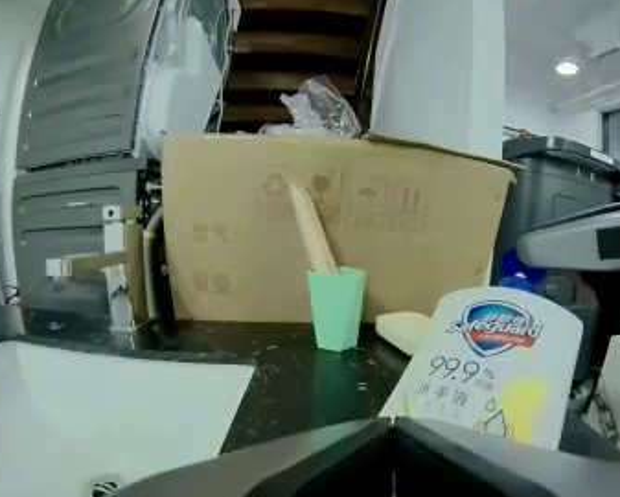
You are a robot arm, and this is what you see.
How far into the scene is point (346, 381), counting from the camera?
about 25.2 centimetres
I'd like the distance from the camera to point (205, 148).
about 38.1 centimetres
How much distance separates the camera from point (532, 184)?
about 67.0 centimetres
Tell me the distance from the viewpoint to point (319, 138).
about 35.9 centimetres
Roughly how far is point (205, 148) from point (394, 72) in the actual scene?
about 145.5 centimetres
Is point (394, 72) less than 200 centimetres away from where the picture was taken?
yes
